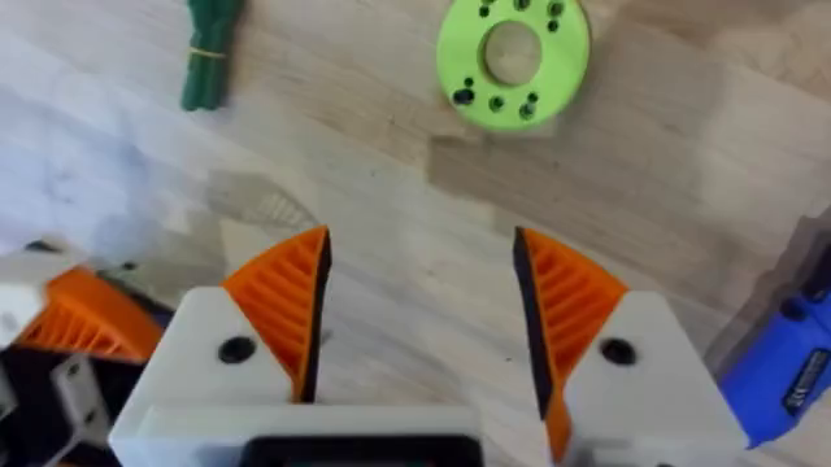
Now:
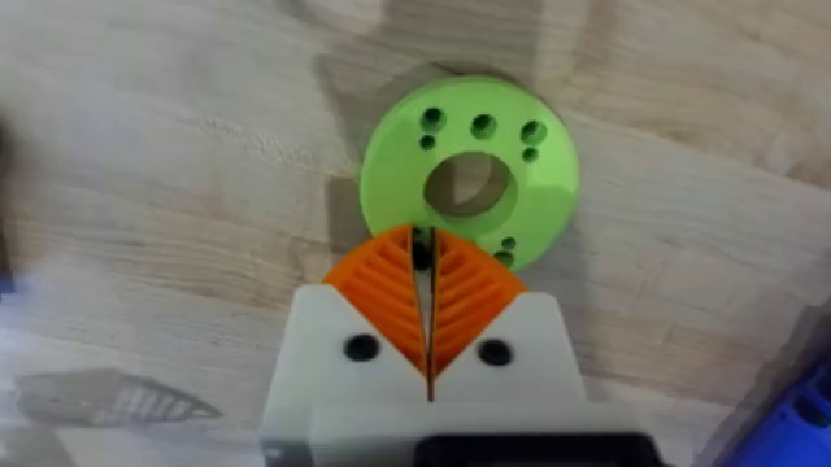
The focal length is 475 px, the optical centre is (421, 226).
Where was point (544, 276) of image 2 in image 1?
[566, 147]
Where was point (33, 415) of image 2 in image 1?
[210, 204]
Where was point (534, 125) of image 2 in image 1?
[558, 5]
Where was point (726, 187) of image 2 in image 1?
[721, 85]
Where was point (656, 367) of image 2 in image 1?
[658, 255]
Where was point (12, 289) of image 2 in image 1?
[224, 104]
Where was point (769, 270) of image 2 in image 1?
[764, 172]
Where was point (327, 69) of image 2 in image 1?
out of view
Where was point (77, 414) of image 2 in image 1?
[235, 207]
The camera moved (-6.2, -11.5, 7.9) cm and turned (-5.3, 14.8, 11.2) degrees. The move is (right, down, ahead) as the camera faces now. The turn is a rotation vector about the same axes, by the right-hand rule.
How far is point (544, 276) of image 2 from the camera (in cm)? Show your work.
In image 1: (566, 147)
Lens distortion: small
With the camera's turn undone = (566, 147) rotated by (5.3, -14.8, -11.2) degrees = (420, 91)
Parallax in y = 91 − 276 = -185 px
Pixels from centre = 91 − 226 = -135 px
Depth = (focal length × move down − pixels from centre × move ahead) ÷ parallax = (475 × (-11.5) − (-135) × 7.9) ÷ (-185) = (-5462.5 − (-1066.5)) ÷ (-185) = -4396 ÷ (-185) = 23.8 cm
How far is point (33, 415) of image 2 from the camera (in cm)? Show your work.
In image 1: (210, 204)
Lens distortion: small
With the camera's turn undone = (210, 204) rotated by (5.3, -14.8, -11.2) degrees = (34, 215)
Parallax in y = 215 − 415 = -200 px
Pixels from centre = 215 − 226 = -11 px
Depth = (focal length × move down − pixels from centre × move ahead) ÷ parallax = (475 × (-11.5) − (-11) × 7.9) ÷ (-200) = (-5462.5 − (-86.9)) ÷ (-200) = -5375.6 ÷ (-200) = 26.9 cm
